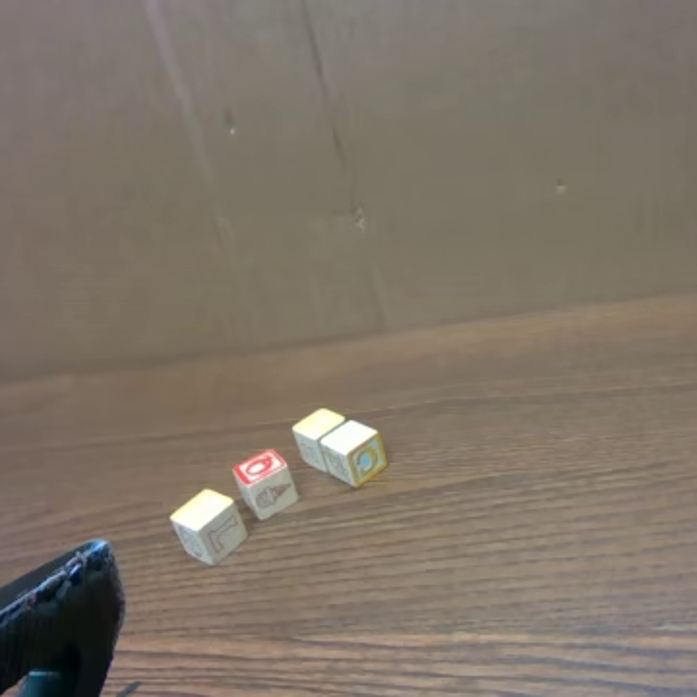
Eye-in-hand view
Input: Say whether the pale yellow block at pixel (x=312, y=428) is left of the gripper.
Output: yes
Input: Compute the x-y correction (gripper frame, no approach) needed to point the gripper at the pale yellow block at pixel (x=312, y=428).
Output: 3.2in to the left and 6.8in down
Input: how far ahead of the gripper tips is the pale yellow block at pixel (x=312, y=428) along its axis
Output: 12.5in
